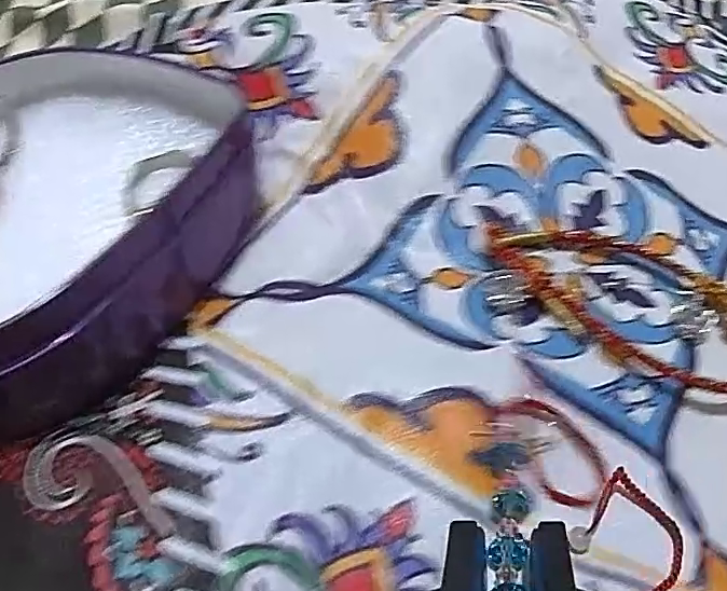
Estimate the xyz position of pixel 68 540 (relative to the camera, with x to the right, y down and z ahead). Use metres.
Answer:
(-0.061, 0.045, 0.117)

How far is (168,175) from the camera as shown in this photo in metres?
0.149

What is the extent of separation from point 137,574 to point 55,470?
30mm

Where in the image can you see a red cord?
[679,548]

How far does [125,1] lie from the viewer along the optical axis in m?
0.208

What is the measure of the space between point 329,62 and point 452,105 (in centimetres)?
3.8

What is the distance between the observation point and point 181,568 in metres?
0.115

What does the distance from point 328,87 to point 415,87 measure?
2.4 cm

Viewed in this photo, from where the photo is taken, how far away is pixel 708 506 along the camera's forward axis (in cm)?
12.2

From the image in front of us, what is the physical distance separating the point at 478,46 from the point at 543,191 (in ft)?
0.166

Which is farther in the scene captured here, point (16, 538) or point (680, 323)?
point (680, 323)

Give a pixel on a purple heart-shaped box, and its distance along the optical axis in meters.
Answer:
[68,245], 0.139 meters

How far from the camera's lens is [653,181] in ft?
0.589

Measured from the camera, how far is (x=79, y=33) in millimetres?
205

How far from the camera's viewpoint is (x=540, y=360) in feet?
0.478

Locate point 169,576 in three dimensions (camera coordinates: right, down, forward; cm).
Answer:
(-3.9, 5.1, 11.4)

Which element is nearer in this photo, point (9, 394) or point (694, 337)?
point (9, 394)

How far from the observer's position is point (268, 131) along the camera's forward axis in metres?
0.182

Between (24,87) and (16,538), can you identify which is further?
(24,87)
